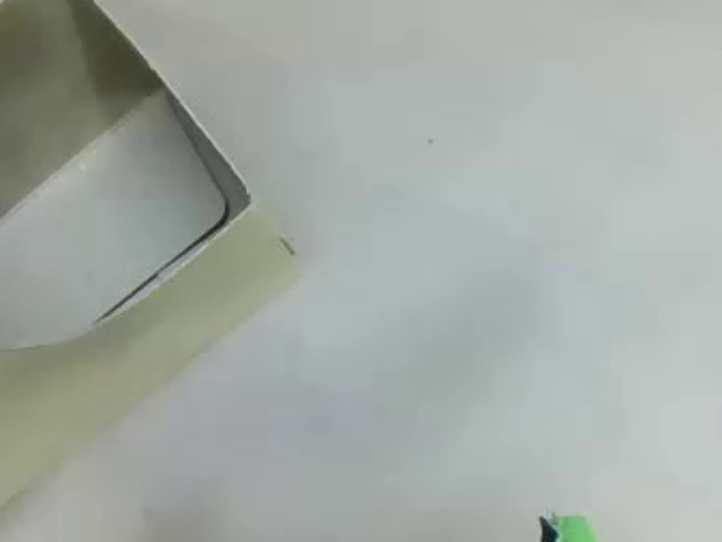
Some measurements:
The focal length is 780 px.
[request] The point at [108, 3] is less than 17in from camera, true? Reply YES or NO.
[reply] YES
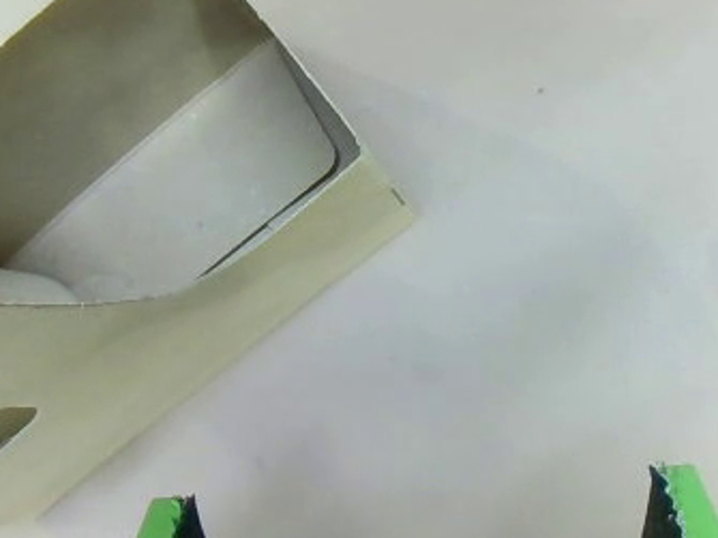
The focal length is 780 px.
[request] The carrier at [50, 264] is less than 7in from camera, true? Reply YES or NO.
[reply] NO
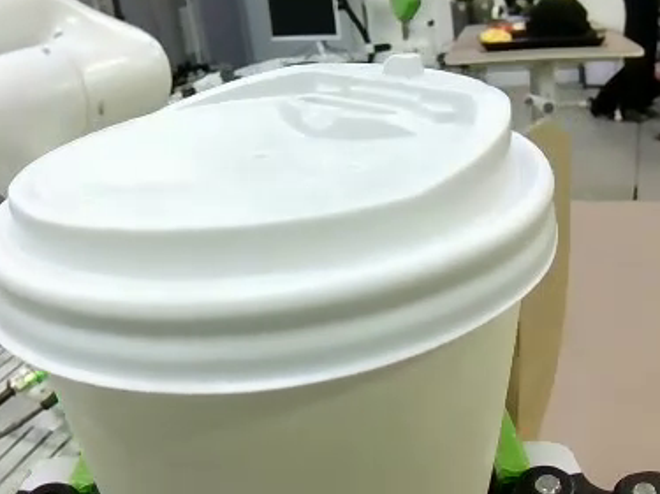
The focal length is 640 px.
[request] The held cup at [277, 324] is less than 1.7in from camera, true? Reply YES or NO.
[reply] NO
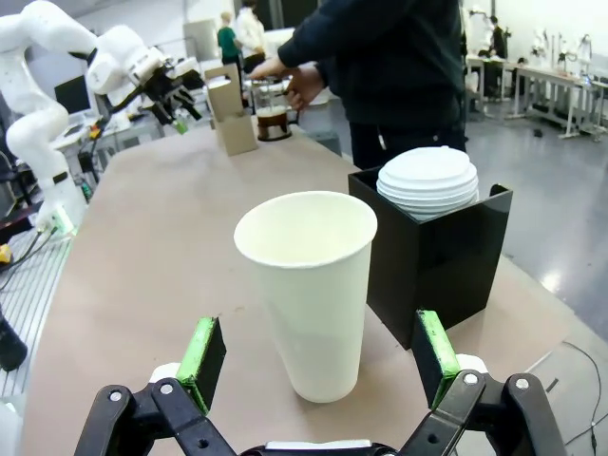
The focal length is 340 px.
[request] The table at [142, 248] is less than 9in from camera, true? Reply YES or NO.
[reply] NO
